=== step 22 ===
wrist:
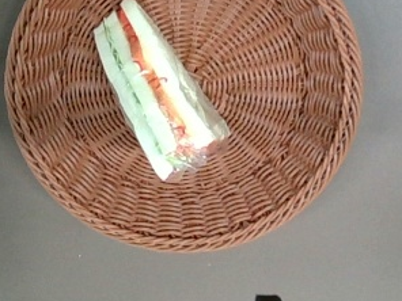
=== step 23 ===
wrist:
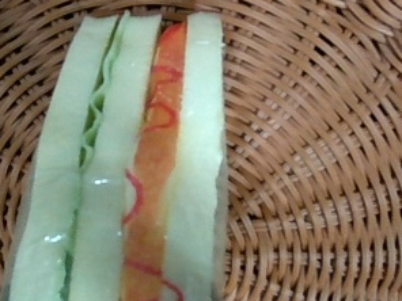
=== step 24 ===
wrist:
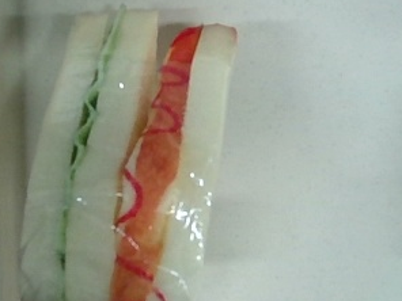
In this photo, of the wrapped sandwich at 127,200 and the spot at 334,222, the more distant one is the spot at 334,222.
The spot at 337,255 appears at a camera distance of 0.230 metres.
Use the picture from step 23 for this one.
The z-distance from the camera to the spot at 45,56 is 0.190 metres.
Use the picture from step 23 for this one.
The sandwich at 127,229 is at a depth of 0.131 metres.
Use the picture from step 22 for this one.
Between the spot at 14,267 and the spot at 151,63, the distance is 0.300 metres.
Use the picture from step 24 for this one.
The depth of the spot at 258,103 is 0.201 metres.
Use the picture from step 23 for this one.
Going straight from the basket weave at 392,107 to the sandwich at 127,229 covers 0.111 metres.
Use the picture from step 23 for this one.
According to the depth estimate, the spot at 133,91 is 0.149 metres from the camera.
